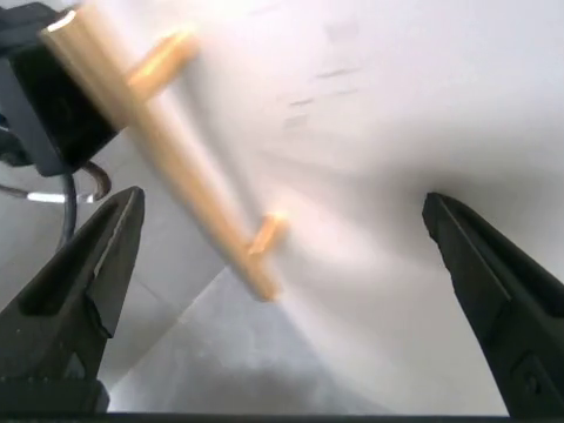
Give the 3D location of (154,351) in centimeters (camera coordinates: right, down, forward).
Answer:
(-29.4, 32.4, 87.5)

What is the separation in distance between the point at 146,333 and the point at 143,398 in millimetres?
137

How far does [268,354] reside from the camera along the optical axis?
788 mm

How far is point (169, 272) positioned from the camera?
2.743 feet

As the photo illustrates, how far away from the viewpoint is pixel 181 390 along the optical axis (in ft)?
2.638

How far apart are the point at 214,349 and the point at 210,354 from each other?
1.2cm

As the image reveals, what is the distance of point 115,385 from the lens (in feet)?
2.755

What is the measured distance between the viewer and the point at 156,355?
0.868 meters

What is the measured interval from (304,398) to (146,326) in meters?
0.378

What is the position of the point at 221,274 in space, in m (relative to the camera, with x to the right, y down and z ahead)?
(-0.149, 0.154, 0.944)

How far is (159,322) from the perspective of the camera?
0.868 meters

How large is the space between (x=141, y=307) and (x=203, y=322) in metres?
0.147

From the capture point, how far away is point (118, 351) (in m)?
0.820

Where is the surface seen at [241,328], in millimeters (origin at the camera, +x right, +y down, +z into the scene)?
(-89, 256, 842)

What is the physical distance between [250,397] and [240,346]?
0.351ft

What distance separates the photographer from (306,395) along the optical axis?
0.719m

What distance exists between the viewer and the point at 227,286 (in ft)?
3.025
